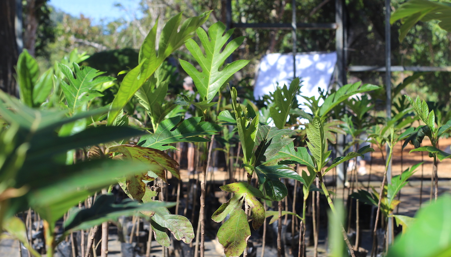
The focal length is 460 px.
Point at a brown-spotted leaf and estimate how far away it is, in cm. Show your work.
Pixel: (150, 158)
Edges: (109, 147), (178, 170)
Apparent span = sqrt((178 - 109)^2 + (170 - 147)^2) = 73 px
Physical span: about 25.8 cm
Depth = focal length * physical span / apparent span = 460 * 25.8 / 73 = 162.6 cm
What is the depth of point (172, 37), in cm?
159.2
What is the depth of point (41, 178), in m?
1.09
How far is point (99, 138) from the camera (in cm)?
112.7
